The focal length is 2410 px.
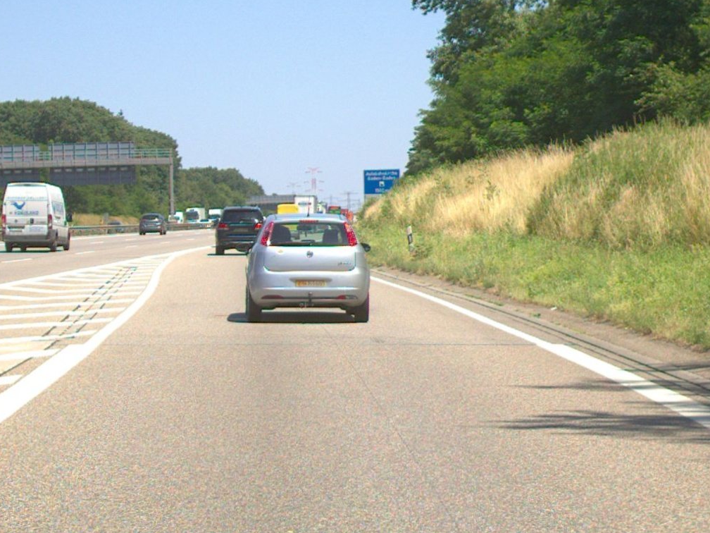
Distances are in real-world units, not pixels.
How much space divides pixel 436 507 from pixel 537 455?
110 inches

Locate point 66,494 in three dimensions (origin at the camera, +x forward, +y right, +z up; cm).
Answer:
(1317, -158, -124)

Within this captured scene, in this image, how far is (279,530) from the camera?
1171 cm

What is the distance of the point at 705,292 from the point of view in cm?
3040

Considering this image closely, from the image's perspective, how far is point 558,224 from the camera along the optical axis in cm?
5358

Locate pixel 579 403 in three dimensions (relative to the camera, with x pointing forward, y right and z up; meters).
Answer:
(19.36, 1.80, -1.09)

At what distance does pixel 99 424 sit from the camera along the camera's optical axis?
1759 cm

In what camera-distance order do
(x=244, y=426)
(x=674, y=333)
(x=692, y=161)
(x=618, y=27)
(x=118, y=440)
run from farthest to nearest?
(x=618, y=27)
(x=692, y=161)
(x=674, y=333)
(x=244, y=426)
(x=118, y=440)

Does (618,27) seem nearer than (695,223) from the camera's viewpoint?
No

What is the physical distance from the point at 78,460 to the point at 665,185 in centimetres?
3121

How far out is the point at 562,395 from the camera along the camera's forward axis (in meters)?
20.0

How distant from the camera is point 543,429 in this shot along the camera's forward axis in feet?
55.8

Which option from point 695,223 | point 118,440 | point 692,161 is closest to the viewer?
point 118,440

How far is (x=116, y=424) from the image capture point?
17621 mm

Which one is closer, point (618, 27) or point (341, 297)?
point (341, 297)

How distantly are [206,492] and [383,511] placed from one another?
3.94ft

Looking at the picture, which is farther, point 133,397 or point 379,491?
point 133,397

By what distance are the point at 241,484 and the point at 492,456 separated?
7.07 ft

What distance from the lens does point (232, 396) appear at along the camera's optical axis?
788 inches

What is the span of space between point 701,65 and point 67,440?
5803 centimetres

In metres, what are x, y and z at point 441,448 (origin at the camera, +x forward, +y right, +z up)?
(15.76, 0.56, -1.17)

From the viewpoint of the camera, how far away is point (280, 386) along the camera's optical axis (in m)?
20.9

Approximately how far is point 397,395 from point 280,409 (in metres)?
1.50
